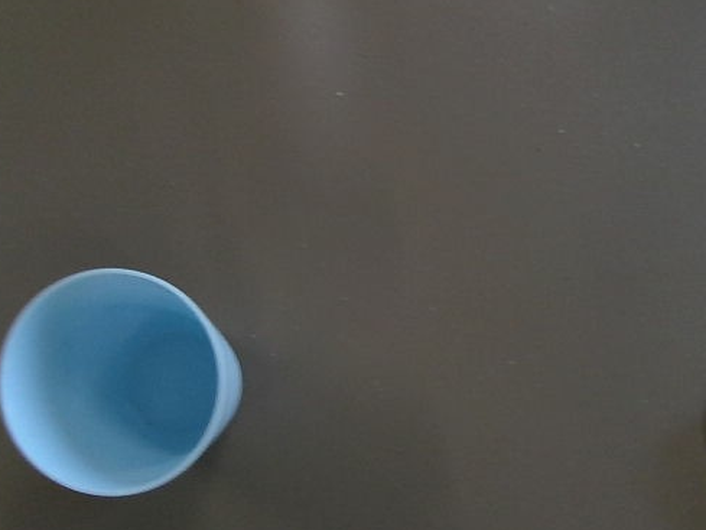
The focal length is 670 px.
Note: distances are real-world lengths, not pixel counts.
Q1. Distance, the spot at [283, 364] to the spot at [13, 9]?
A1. Around 22.8 centimetres, point to point.

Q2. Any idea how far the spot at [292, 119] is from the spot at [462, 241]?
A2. ~10.3 centimetres

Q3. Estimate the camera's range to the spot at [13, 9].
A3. Depth: 35.1 centimetres.

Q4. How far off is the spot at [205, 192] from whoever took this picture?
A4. Roughly 32.8 centimetres.

